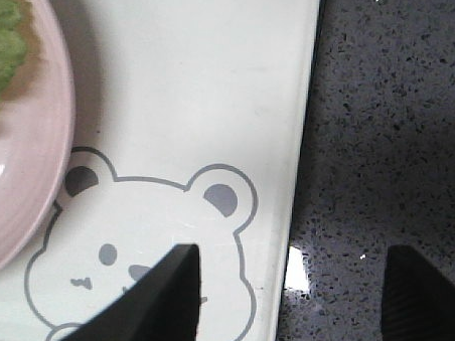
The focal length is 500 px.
Operator: In the left-right direction, how far is the tray at pixel (x=188, y=27) from the fingers in millimetres?
Robot: left by 49 mm
Operator: Which way should the end effector shift to line up with the plate at pixel (x=20, y=155), left or right?
Robot: left
Operator: Distance the end effector must still advance to come level with the tray at pixel (x=188, y=27) in millimetres?
Robot: 141 mm
Operator: After a 69 mm push forward along its pointing axis, is the end effector still shy of the plate at pixel (x=20, y=155)?
Robot: yep
